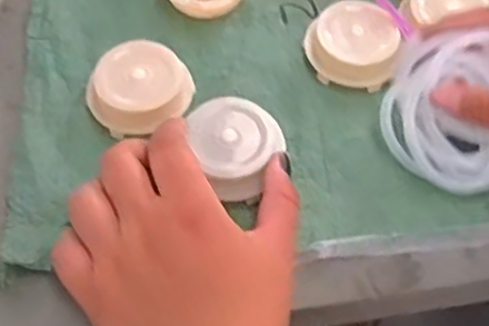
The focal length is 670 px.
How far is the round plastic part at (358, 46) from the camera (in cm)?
39.1
